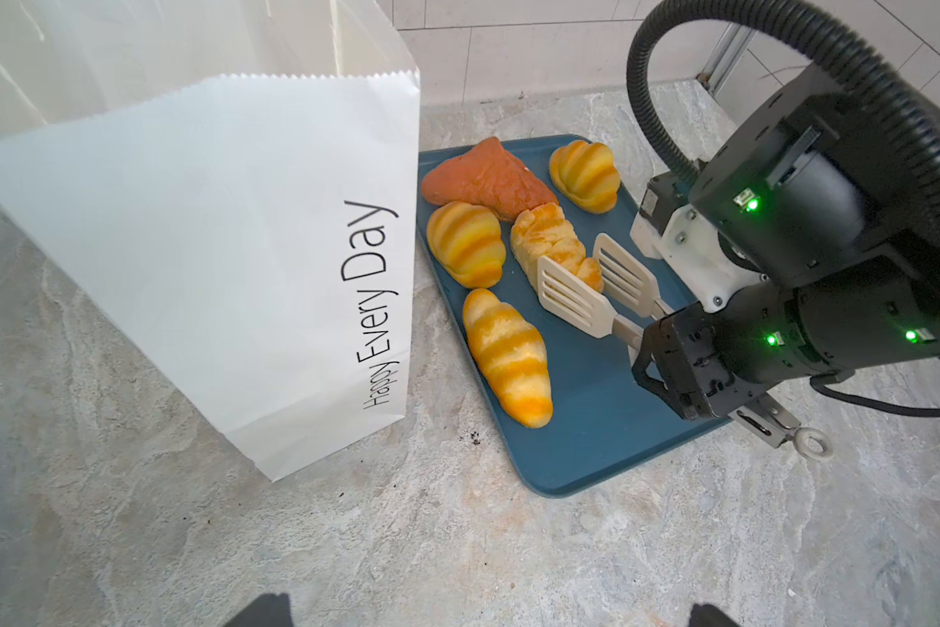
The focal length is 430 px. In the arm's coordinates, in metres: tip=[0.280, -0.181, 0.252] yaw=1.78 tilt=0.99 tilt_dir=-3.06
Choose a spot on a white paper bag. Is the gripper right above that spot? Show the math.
White paper bag: at (185, 124)
Spot straight below the gripper: (418, 626)
Gap right in the picture ≈ -0.082 m
Gap up in the picture ≈ 0.103 m
Picture right, in the arm's axes = (cos(yaw), sin(yaw)) = (cos(1.78), sin(1.78)) = (-0.208, 0.978)
Picture up, in the arm's axes = (-sin(yaw), cos(yaw)) = (-0.978, -0.208)
Move = gap right · picture right + gap up · picture up = -0.082 · (-0.208, 0.978) + 0.103 · (-0.978, -0.208) = (-0.084, -0.102) m
Goal = tip + move = (0.280, -0.181) + (-0.084, -0.102) = (0.196, -0.283) m
Distance to move = √((-0.084)² + (-0.102)²) = 0.132 m
Lined up (within 0.02 m)? 0.132 ≥ 0.02, so no
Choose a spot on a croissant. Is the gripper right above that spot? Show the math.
Croissant: at (505, 340)
Spot straight below the gripper: (418, 626)
Gap right in the picture ≈ 0.058 m
Gap up in the picture ≈ 0.204 m
Picture right, in the arm's axes = (cos(yaw), sin(yaw)) = (cos(1.78), sin(1.78)) = (-0.208, 0.978)
Picture up, in the arm's axes = (-sin(yaw), cos(yaw)) = (-0.978, -0.208)
Move = gap right · picture right + gap up · picture up = 0.058 · (-0.208, 0.978) + 0.204 · (-0.978, -0.208) = (-0.212, 0.014) m
Goal = tip + move = (0.280, -0.181) + (-0.212, 0.014) = (0.068, -0.167) m
Distance to move = √((-0.212)² + 0.014²) = 0.212 m
Lined up (within 0.02 m)? 0.212 ≥ 0.02, so no
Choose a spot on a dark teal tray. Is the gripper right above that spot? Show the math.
Dark teal tray: at (611, 428)
Spot straight below the gripper: (418, 626)
Gap right in the picture ≈ 0.167 m
Gap up in the picture ≈ 0.148 m
Picture right, in the arm's axes = (cos(yaw), sin(yaw)) = (cos(1.78), sin(1.78)) = (-0.208, 0.978)
Picture up, in the arm's axes = (-sin(yaw), cos(yaw)) = (-0.978, -0.208)
Move = gap right · picture right + gap up · picture up = 0.167 · (-0.208, 0.978) + 0.148 · (-0.978, -0.208) = (-0.179, 0.133) m
Goal = tip + move = (0.280, -0.181) + (-0.179, 0.133) = (0.101, -0.048) m
Distance to move = √((-0.179)² + 0.133²) = 0.223 m
Lined up (within 0.02 m)? 0.223 ≥ 0.02, so no
